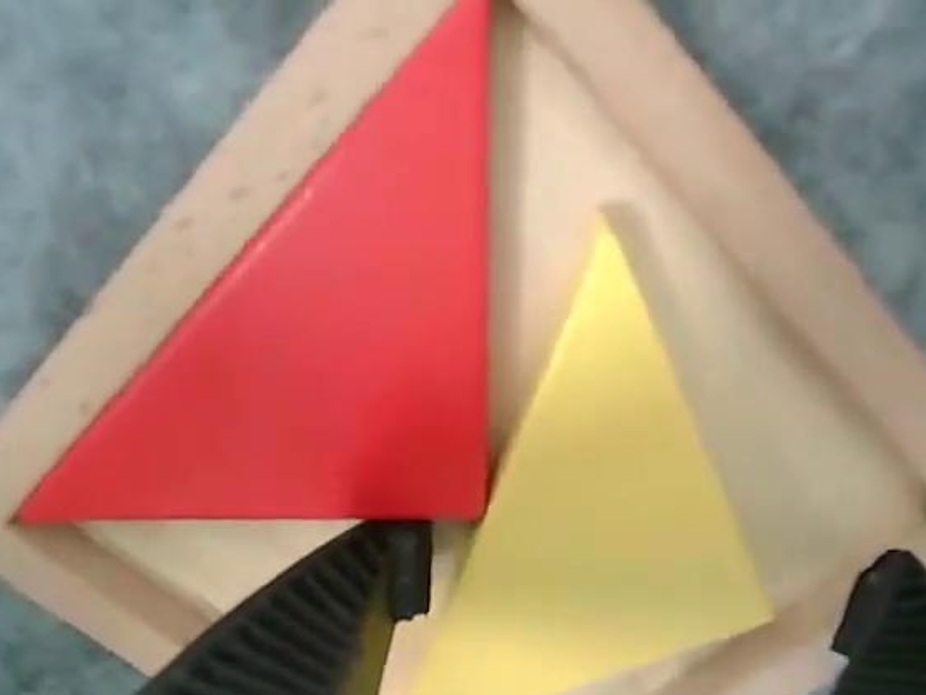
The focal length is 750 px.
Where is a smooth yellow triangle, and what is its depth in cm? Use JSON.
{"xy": [607, 564], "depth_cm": 12.8}
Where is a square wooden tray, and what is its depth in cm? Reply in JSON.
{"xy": [848, 456], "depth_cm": 12.3}
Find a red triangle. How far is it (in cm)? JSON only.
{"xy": [320, 389], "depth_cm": 11.4}
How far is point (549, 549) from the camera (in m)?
0.127
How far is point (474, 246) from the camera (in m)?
0.105
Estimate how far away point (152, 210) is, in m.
0.113
